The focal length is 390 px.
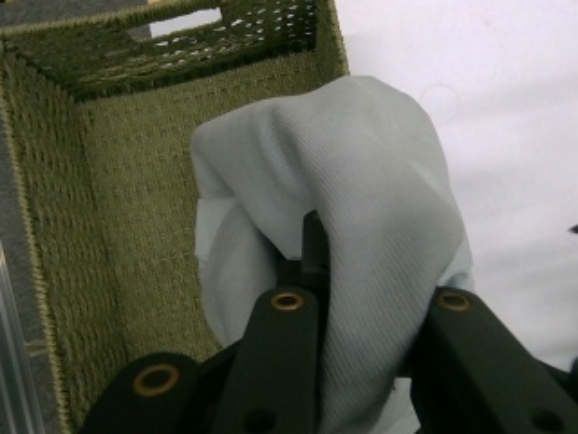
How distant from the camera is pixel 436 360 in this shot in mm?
68

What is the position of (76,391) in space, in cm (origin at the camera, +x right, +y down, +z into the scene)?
(-15.9, 13.1, 30.0)

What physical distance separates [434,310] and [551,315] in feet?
1.37

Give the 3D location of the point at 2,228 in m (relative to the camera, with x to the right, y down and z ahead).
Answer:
(-0.797, 0.033, 1.125)

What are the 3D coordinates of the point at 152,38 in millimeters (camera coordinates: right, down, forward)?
(-119, -156, 348)

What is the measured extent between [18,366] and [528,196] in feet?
4.29

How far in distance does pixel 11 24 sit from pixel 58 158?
3.579 ft

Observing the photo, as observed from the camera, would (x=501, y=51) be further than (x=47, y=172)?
Yes

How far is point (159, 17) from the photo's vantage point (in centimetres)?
32.0

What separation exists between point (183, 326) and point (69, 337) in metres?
0.11

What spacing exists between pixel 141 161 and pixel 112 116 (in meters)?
0.06

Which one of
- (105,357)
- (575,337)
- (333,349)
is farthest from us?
(575,337)

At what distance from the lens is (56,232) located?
0.32 metres

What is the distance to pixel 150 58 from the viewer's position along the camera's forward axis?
0.37 meters

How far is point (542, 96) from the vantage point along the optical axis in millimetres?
407

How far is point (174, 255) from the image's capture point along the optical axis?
1.311ft

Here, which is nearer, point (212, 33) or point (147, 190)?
point (212, 33)

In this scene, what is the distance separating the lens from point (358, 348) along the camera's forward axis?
7.5cm

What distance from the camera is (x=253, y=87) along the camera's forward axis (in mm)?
405

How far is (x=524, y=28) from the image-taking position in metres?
0.41

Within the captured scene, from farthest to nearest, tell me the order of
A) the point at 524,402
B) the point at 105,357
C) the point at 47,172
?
the point at 105,357 > the point at 47,172 > the point at 524,402

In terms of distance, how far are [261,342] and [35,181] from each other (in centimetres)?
31.4
